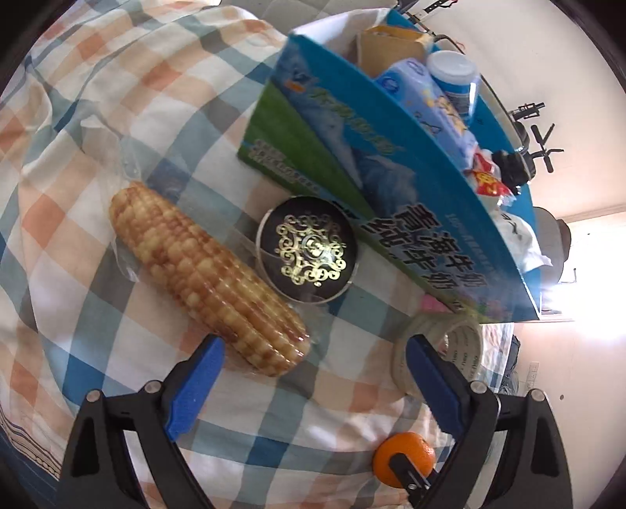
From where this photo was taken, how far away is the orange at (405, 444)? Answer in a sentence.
Judging by eye, the orange at (405, 444) is 17.5 centimetres from the camera.

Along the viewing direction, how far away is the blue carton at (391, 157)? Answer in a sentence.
From where the picture was taken, the blue carton at (391, 157) is about 10.6 centimetres away.

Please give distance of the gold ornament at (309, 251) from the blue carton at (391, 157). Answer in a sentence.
As the crow flies, the gold ornament at (309, 251) to the blue carton at (391, 157) is 7.6 centimetres.

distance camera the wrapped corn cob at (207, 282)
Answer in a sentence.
The range from the camera to the wrapped corn cob at (207, 282) is 10.9 centimetres.

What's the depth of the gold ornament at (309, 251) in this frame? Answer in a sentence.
The depth of the gold ornament at (309, 251) is 15.1 centimetres.

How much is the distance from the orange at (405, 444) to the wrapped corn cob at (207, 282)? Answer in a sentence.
The Euclidean distance from the orange at (405, 444) to the wrapped corn cob at (207, 282) measures 23.0 centimetres.

